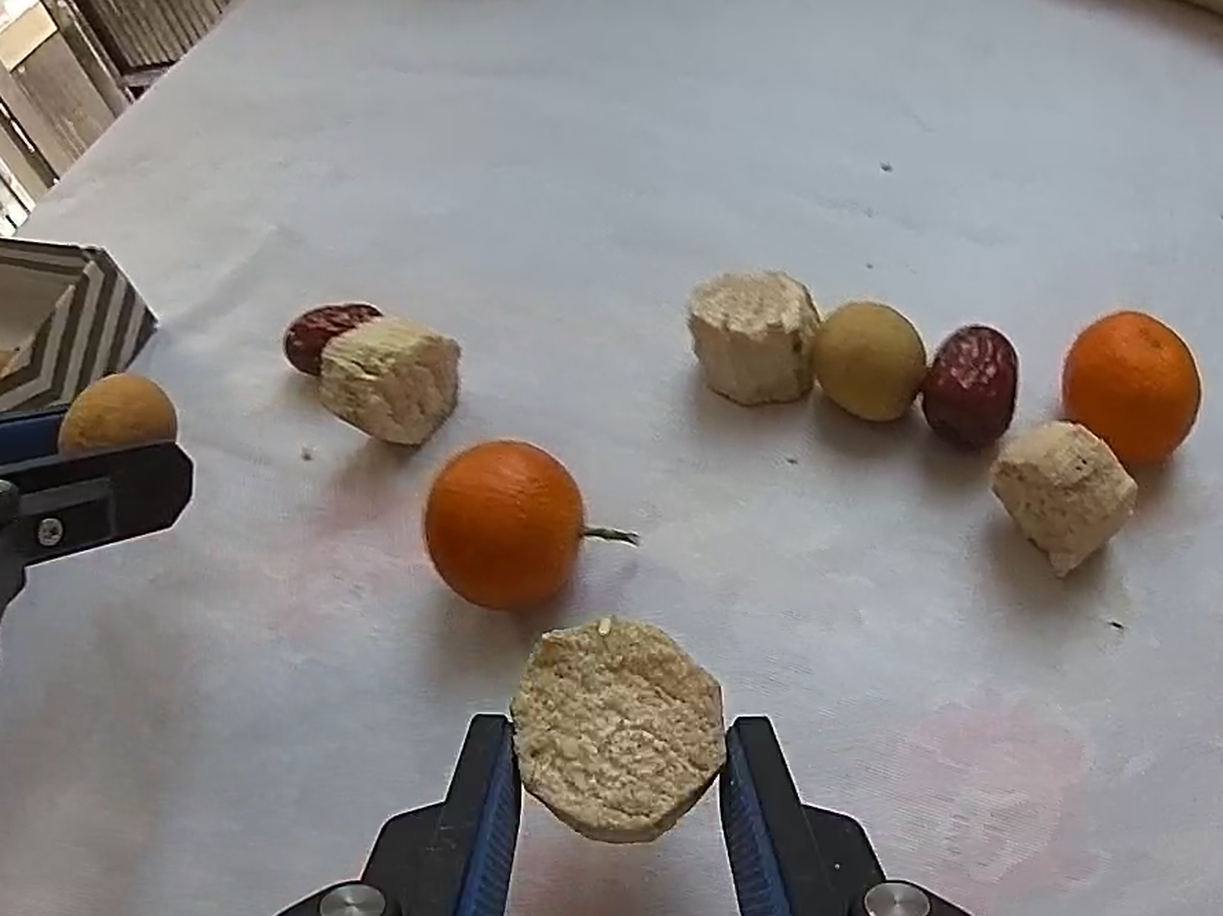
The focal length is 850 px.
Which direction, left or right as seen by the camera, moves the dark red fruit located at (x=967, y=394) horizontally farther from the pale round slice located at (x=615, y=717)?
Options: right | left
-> right
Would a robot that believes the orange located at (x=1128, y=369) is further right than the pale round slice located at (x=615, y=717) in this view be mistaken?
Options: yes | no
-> no
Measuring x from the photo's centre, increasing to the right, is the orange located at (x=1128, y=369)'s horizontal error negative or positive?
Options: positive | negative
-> positive
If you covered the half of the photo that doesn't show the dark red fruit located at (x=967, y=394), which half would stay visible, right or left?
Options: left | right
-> right
